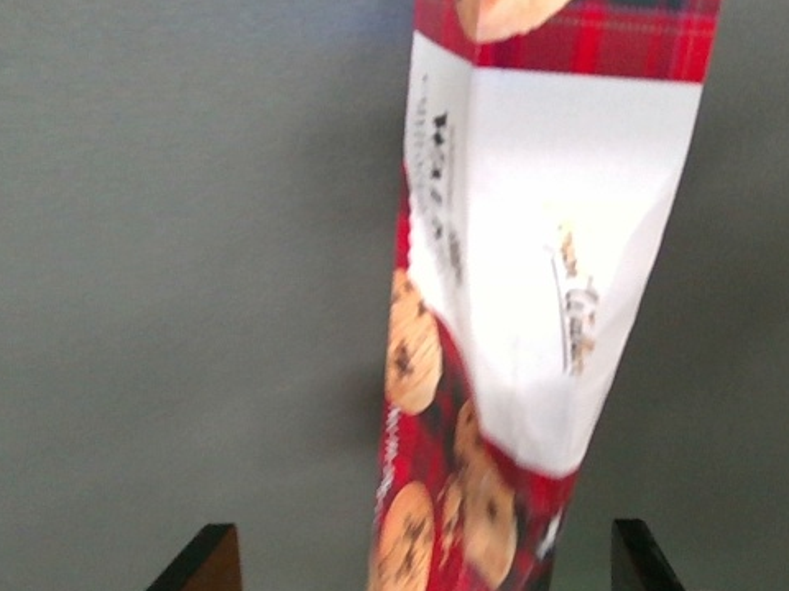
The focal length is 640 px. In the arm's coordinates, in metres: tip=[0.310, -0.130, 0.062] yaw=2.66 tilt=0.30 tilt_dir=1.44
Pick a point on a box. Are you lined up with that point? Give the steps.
Box: pixel (546, 247)
Spot straight below the gripper: (418, 491)
Gap right in the image ≈ 0.024 m
Gap up in the image ≈ 0.081 m
Image right, in the arm's axes = (cos(yaw), sin(yaw)) = (cos(2.66), sin(2.66)) = (-0.886, 0.463)
Image up, in the arm's axes = (-sin(yaw), cos(yaw)) = (-0.463, -0.886)
Move = gap right * image right + gap up * image up = 0.024 * (-0.886, 0.463) + 0.081 * (-0.463, -0.886) = (-0.059, -0.061) m
Target = tip + move = (0.310, -0.130) + (-0.059, -0.061) = (0.251, -0.191) m
Length of the move = sqrt((-0.059)^2 + (-0.061)^2) = 0.085 m
Lined up (within 0.02 m)? 0.085 >= 0.02, so no
